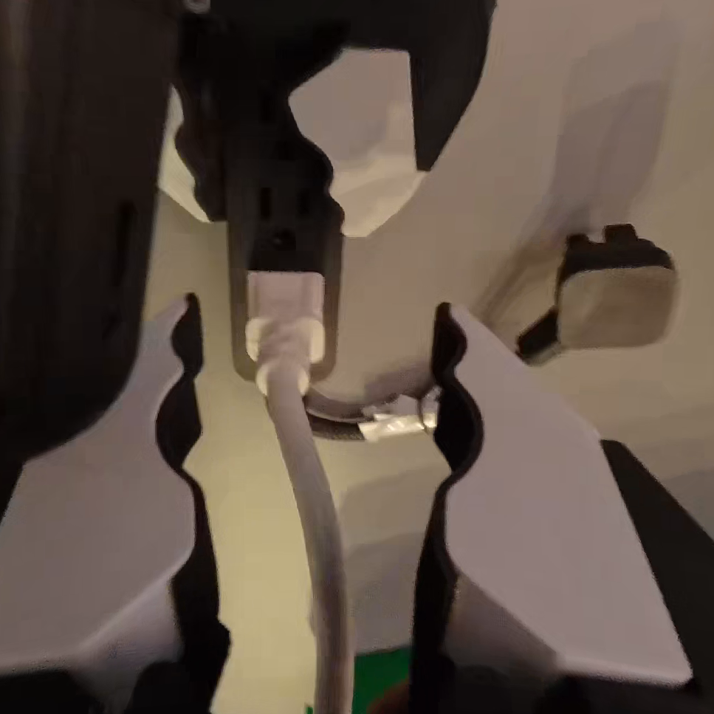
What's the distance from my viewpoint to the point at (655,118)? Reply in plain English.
Roughly 207 mm from the viewpoint.
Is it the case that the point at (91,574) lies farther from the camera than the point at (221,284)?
no
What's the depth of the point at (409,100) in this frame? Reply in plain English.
About 123 mm from the camera.
